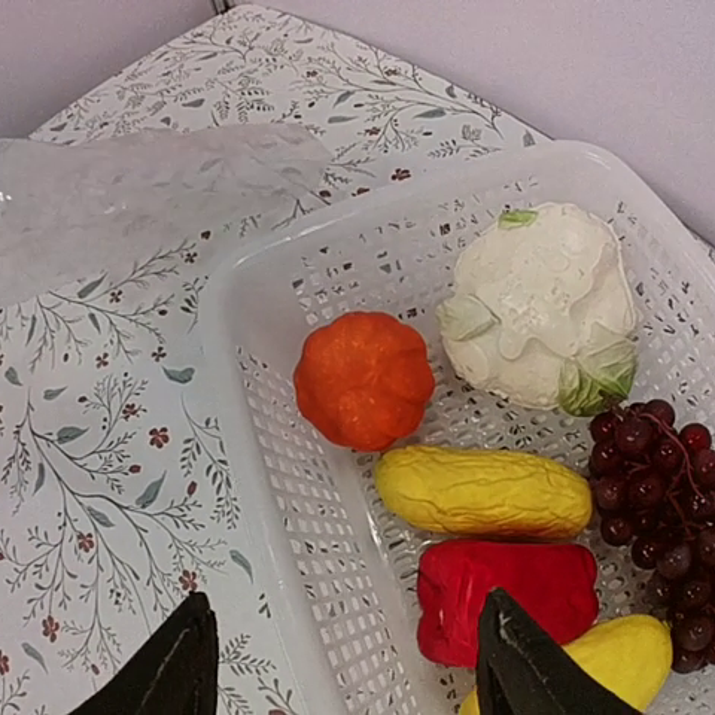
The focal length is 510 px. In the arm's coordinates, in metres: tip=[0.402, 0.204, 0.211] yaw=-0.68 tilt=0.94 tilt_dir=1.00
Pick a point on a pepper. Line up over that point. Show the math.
Pepper: at (550, 577)
Spot straight below the gripper: (397, 607)
Gap right in the picture ~ 0.075 m
Gap up in the picture ~ 0.007 m
Picture right, in the arm's axes = (cos(yaw), sin(yaw)) = (cos(-0.68), sin(-0.68)) = (0.778, -0.629)
Picture up, in the arm's axes = (-sin(yaw), cos(yaw)) = (0.629, 0.778)
Move = gap right * picture right + gap up * picture up = 0.075 * (0.778, -0.629) + 0.007 * (0.629, 0.778) = (0.063, -0.042) m
Target = tip + move = (0.402, 0.204) + (0.063, -0.042) = (0.465, 0.162) m
Distance to move = sqrt(0.063**2 + (-0.042)**2) = 0.076 m
Lined up before moving (within 0.02 m)? 0.076 >= 0.02, so no
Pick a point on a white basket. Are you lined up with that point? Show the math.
White basket: at (377, 252)
Spot straight below the gripper: (397, 607)
Gap right in the picture ~ 0.004 m
Gap up in the picture ~ 0.191 m
Picture right, in the arm's axes = (cos(yaw), sin(yaw)) = (cos(-0.68), sin(-0.68)) = (0.778, -0.629)
Picture up, in the arm's axes = (-sin(yaw), cos(yaw)) = (0.629, 0.778)
Move = gap right * picture right + gap up * picture up = 0.004 * (0.778, -0.629) + 0.191 * (0.629, 0.778) = (0.123, 0.146) m
Target = tip + move = (0.402, 0.204) + (0.123, 0.146) = (0.525, 0.350) m
Distance to move = sqrt(0.123**2 + 0.146**2) = 0.191 m
Lined up (within 0.02 m)? 0.191 >= 0.02, so no
